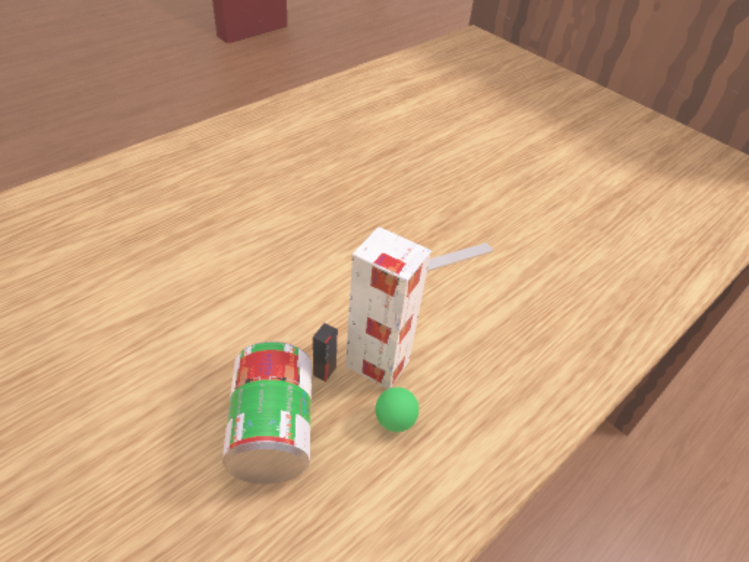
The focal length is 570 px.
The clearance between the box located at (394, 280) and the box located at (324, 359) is 0.010 metres.
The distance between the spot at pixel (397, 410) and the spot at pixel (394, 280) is 0.132 metres.
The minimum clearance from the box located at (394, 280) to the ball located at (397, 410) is 0.014 metres.
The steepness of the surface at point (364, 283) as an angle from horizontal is 90 deg.
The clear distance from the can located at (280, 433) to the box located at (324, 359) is 0.009 metres.
